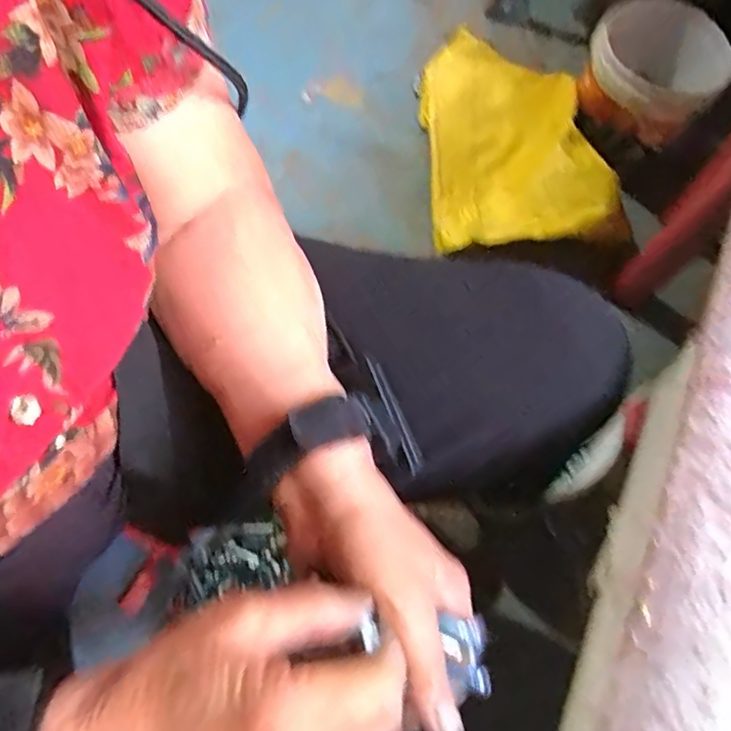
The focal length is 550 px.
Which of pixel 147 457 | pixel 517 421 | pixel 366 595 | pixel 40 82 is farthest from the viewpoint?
pixel 517 421

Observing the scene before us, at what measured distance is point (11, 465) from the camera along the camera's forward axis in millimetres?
239

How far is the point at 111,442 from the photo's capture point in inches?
11.84

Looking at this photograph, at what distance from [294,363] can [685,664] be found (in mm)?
216

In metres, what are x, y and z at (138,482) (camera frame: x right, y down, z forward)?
(-0.137, 0.070, 0.333)

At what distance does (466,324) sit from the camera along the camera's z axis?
0.835 metres

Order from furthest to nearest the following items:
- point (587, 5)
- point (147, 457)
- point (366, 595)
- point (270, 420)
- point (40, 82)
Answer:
point (587, 5)
point (147, 457)
point (270, 420)
point (366, 595)
point (40, 82)

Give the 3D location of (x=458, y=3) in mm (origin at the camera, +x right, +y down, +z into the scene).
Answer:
(184, -719, 1097)

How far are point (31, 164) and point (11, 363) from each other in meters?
0.081

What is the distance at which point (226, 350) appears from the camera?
0.292 metres

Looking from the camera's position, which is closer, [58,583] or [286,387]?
[286,387]

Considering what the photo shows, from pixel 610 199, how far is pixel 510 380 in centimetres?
32.1

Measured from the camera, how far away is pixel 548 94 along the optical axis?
2.953ft

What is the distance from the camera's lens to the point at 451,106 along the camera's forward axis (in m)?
0.936

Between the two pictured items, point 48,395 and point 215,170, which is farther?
point 215,170

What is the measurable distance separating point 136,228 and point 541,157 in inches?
29.72

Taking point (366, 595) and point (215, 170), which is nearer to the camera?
point (366, 595)

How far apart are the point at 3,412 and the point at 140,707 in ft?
0.426

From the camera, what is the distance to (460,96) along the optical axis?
37.37 inches

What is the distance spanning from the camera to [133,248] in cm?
26.4

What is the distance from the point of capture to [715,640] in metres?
0.229

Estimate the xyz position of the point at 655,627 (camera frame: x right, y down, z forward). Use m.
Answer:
(0.122, 0.110, 0.233)

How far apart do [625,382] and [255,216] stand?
1.544 feet
